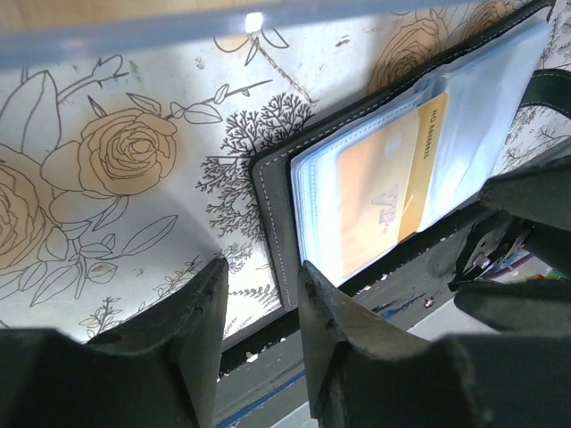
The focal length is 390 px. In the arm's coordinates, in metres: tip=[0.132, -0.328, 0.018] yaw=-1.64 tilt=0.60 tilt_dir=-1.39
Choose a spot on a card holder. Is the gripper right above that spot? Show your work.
Card holder: pixel (553, 84)
Spot straight below the gripper: (247, 251)
Gap right in the picture ≈ 0.169 m
Gap up in the picture ≈ 0.038 m
Picture right, in the arm's axes = (cos(yaw), sin(yaw)) = (cos(-1.64), sin(-1.64)) = (-0.069, -0.998)
Picture up, in the arm's axes = (-sin(yaw), cos(yaw)) = (0.998, -0.069)
Move = gap right × picture right + gap up × picture up = 0.169 × (-0.069, -0.998) + 0.038 × (0.998, -0.069) = (0.026, -0.171) m
Target = tip + move = (0.132, -0.328) + (0.026, -0.171) = (0.158, -0.499) m
Distance to move = √(0.026² + (-0.171)²) = 0.173 m
Lined up (within 0.02 m)? 0.173 ≥ 0.02, so no
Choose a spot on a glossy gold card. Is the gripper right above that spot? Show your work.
Glossy gold card: pixel (384, 167)
Spot straight below the gripper: (247, 251)
Gap right in the picture ≈ 0.058 m
Gap up in the picture ≈ 0.026 m
Picture right, in the arm's axes = (cos(yaw), sin(yaw)) = (cos(-1.64), sin(-1.64)) = (-0.069, -0.998)
Picture up, in the arm's axes = (-sin(yaw), cos(yaw)) = (0.998, -0.069)
Move = gap right × picture right + gap up × picture up = 0.058 × (-0.069, -0.998) + 0.026 × (0.998, -0.069) = (0.022, -0.060) m
Target = tip + move = (0.132, -0.328) + (0.022, -0.060) = (0.154, -0.388) m
Distance to move = √(0.022² + (-0.060)²) = 0.064 m
Lined up (within 0.02 m)? 0.064 ≥ 0.02, so no
